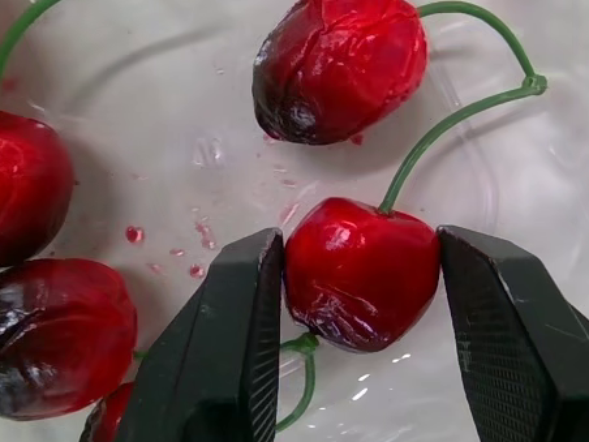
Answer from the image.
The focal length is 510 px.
far object the spot at 523,312 vs the spot at 572,232:
the spot at 572,232
measured distance the cherry at pixel 360,273 to the spot at 452,128:
4 cm
camera-nearest of the spot at 299,381 and the cherry at pixel 360,273:
the cherry at pixel 360,273
the spot at 438,140 distance to camera:
11 cm
camera-to-spot at 430,162 distance:
11 cm
depth order the spot at 452,128 vs the spot at 402,39 - farther:
the spot at 452,128
